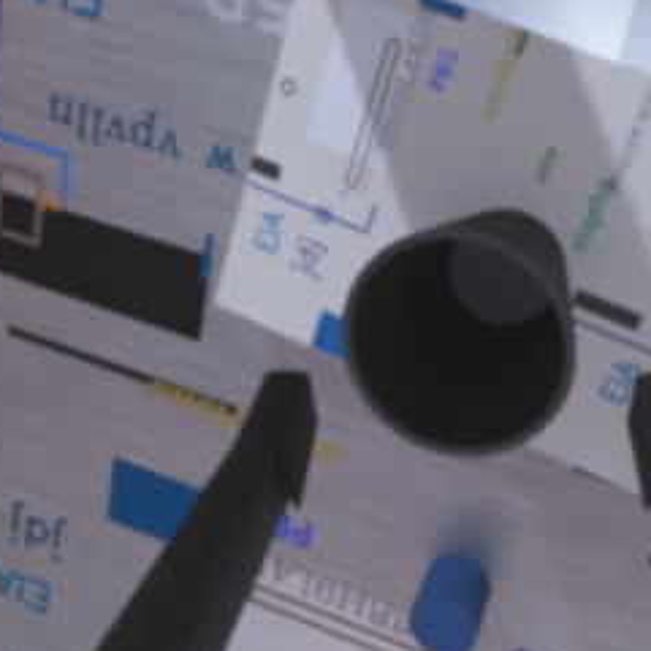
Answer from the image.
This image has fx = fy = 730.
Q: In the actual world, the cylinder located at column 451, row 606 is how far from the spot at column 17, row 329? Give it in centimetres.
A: About 25.8 centimetres apart.
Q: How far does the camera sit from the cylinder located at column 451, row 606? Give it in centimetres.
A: The cylinder located at column 451, row 606 sits about 33.0 centimetres away.
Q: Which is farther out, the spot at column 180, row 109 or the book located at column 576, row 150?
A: The spot at column 180, row 109, it's more distant.
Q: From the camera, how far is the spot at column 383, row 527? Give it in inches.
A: It's about 14.5 inches away.
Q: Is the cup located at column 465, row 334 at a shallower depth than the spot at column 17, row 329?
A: Yes.
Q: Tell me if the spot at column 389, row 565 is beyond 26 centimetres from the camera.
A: Yes.
